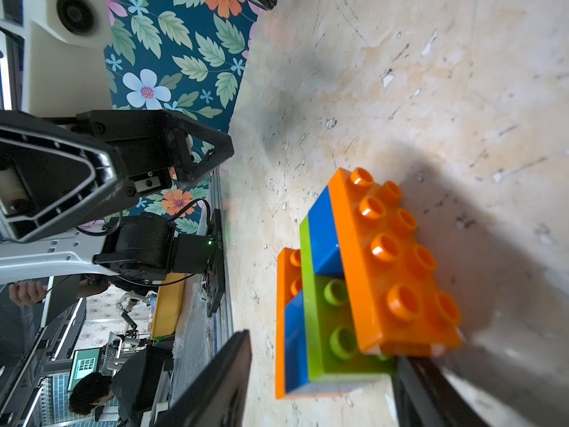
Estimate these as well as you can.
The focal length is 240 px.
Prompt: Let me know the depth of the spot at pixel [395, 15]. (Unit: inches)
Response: About 4.6 inches.

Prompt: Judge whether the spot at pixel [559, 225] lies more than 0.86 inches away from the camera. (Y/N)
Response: Y

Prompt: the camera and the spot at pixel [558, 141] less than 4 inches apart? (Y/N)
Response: Y

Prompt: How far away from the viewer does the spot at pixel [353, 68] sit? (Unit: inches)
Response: The spot at pixel [353, 68] sits about 5.7 inches away.

